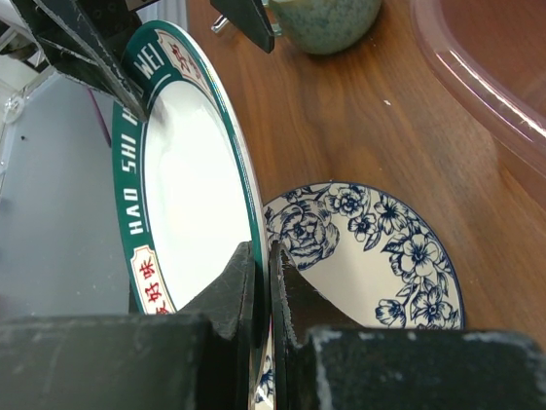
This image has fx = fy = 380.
The z-distance from the camera to pixel [348, 232] is 12.5 inches.
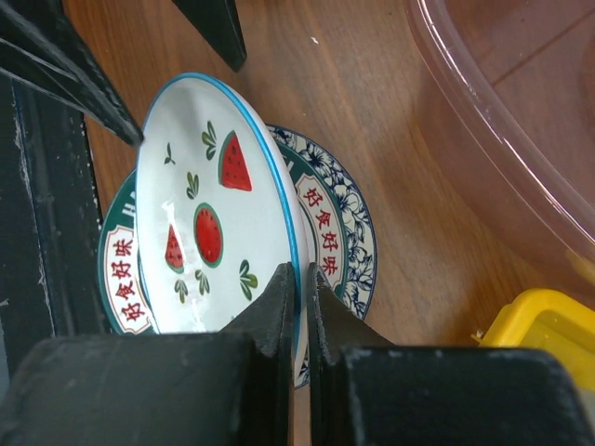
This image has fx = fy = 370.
The z-distance from the camera to pixel [544, 147] is 11.0 inches.
